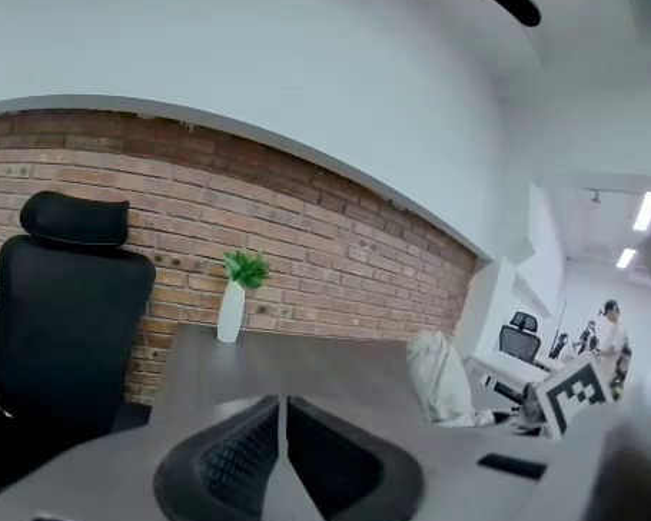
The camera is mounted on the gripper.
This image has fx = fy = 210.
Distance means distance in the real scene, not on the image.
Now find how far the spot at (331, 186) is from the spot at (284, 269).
39.1 cm.

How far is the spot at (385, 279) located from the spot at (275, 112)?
85.7 cm.

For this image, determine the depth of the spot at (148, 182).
55.1 cm.

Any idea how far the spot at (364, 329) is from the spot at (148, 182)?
110.3 cm.

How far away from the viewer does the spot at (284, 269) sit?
81.7 cm.

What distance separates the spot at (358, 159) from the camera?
78.2 cm.

